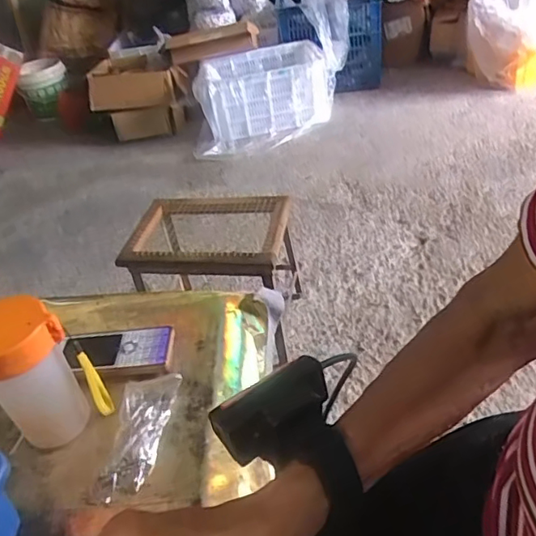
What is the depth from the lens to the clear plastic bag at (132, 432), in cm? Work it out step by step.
Edges: (156, 377), (114, 502)
Physical size parallel to the image plane ~ 11.6 cm
Size in pixels = sqrt((156 - 114)**2 + (502 - 377)**2) = 132 px
Focal length ~ 520 px
Distance = focal length * physical size / size in pixels = 520 * 11.6 / 132 = 45.7 cm
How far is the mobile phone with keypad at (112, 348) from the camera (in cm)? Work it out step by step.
Edges: (64, 353), (173, 342)
Physical size parallel to the image plane ~ 11.3 cm
Size in pixels = sqrt((173 - 64)**2 + (353 - 342)**2) = 110 px
Distance = focal length * physical size / size in pixels = 520 * 11.3 / 110 = 53.4 cm
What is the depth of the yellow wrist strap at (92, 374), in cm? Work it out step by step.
Edges: (74, 341), (109, 415)
Physical size parallel to the image plane ~ 7.3 cm
Size in pixels = sqrt((109 - 74)**2 + (415 - 341)**2) = 82 px
Distance = focal length * physical size / size in pixels = 520 * 7.3 / 82 = 46.3 cm
